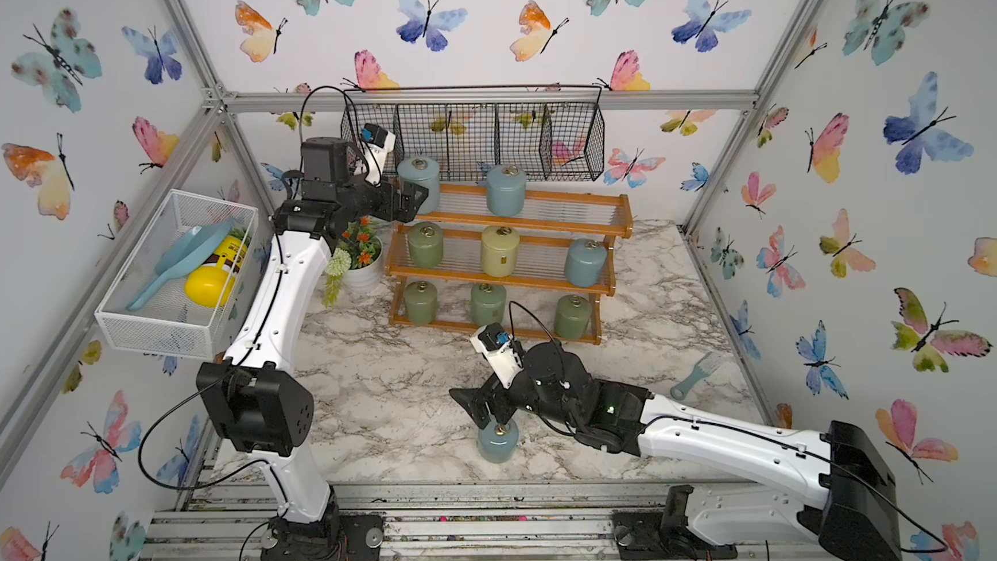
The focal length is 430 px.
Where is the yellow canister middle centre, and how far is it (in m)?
(499, 243), 0.881 m
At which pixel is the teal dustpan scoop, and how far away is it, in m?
(189, 252), 0.686 m
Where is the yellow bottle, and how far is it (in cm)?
(210, 285), 70.9 cm
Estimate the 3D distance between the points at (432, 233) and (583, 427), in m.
0.494
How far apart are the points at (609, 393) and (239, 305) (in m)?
0.920
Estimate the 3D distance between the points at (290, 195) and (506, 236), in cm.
43.1
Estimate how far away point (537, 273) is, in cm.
95.8
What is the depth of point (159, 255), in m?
0.749
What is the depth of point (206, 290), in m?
0.714
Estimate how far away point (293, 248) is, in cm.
53.8
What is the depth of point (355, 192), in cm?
66.6
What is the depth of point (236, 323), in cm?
108.3
